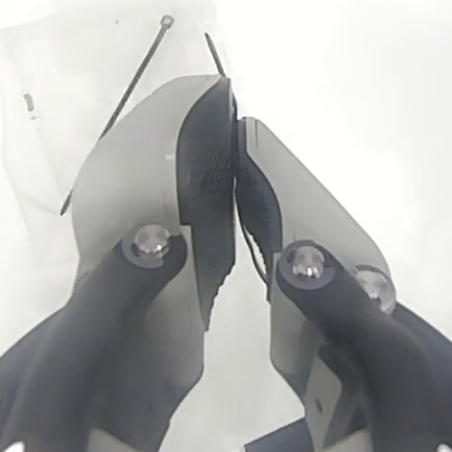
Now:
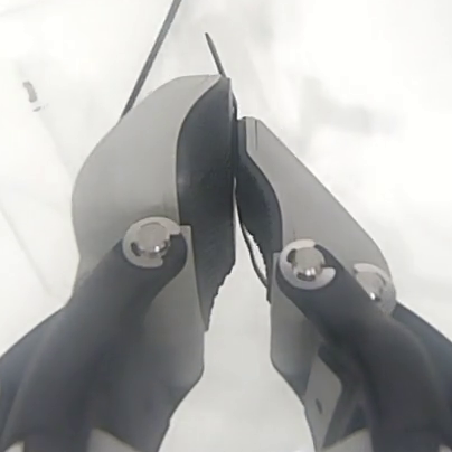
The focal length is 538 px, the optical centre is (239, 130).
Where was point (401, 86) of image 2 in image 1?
[330, 105]
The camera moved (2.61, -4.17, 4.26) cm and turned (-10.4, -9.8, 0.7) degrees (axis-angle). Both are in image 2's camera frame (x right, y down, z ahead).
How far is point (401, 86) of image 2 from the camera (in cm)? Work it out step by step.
In image 1: (330, 105)
Lens distortion: small
Without the rotation = (330, 105) rotated by (10.4, 9.8, -0.7) degrees = (432, 0)
Parallax in y = 0 - 86 = -86 px
Pixels from centre = 0 - 130 = -130 px
Depth = (focal length × move down - pixels from centre × move ahead) / parallax = (538 × (-4.17) - (-130) × 4.26) / (-86) = (-2243.46 - (-553.8)) / (-86) = -1689.66 / (-86) = 19.6 cm
